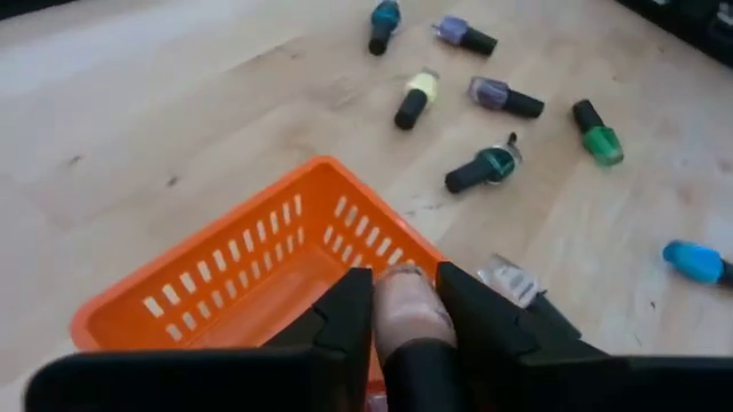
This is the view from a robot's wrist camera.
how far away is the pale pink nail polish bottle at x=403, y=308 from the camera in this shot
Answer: about 8.5 cm
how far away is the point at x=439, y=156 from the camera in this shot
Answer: about 26.7 cm
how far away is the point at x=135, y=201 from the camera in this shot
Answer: about 19.7 cm
